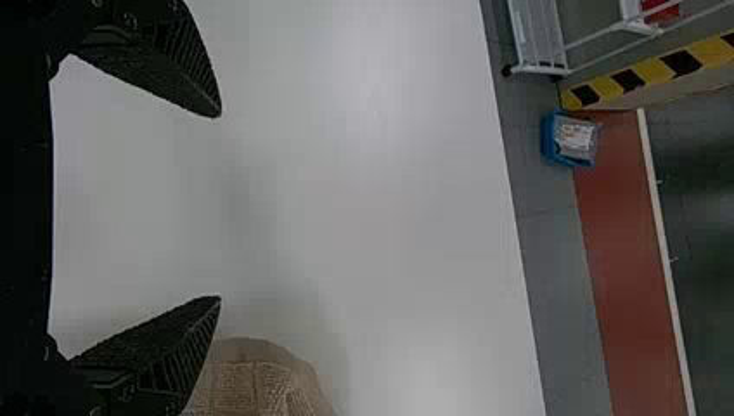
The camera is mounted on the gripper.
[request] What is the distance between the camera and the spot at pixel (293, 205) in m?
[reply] It's roughly 0.28 m from the lens.
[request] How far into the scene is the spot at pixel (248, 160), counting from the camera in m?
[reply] 0.26 m from the camera.
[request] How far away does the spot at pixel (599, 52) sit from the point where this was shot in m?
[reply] It's about 1.69 m away.
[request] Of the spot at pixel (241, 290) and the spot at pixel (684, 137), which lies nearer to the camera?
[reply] That would be the spot at pixel (241, 290).
